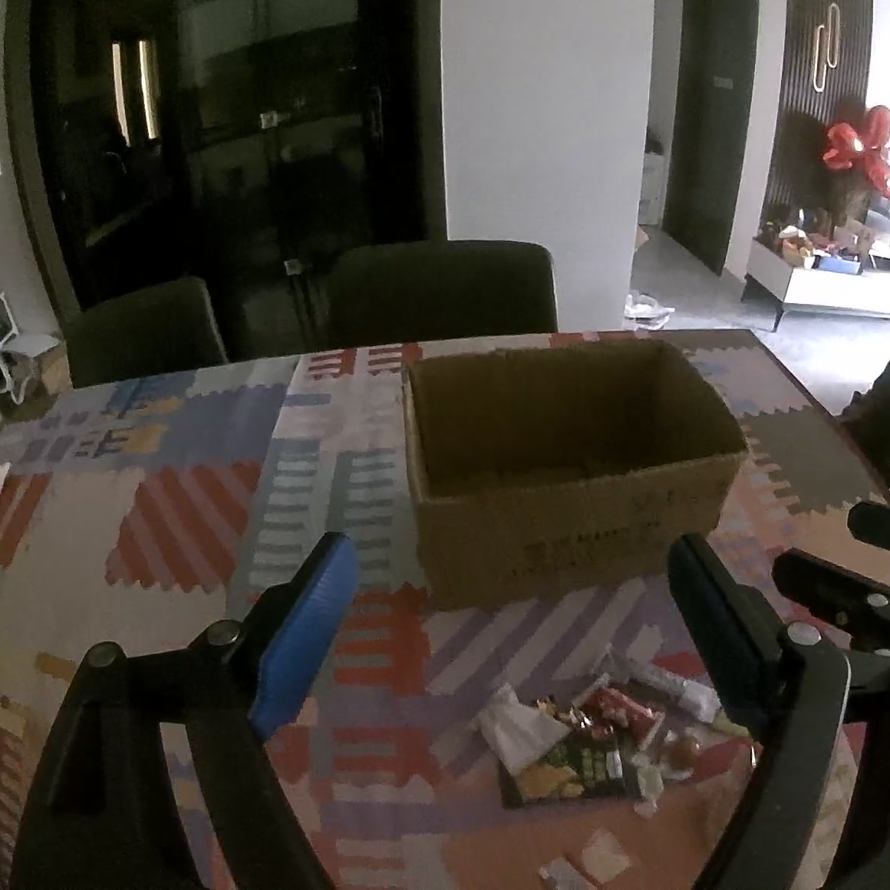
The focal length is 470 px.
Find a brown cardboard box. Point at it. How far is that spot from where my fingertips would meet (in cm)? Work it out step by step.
Where the fingertips would meet: pixel (511, 537), depth ≈ 13.1 cm
Brown cardboard box: pixel (558, 469), depth ≈ 47.7 cm
Ahead = object depth - fingertip depth = 47.7 - 13.1 = 34.6 cm
Right of the fingertips ≈ 4.7 cm
Down from the fingertips ≈ 2.1 cm
Distance = sqrt(ahead^2 + right^2 + down^2) = sqrt(34.6^2 + 4.7^2 + 2.1^2) = 35.0 cm
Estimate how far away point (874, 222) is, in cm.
211.0
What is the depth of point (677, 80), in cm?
265.8
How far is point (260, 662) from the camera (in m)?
0.07
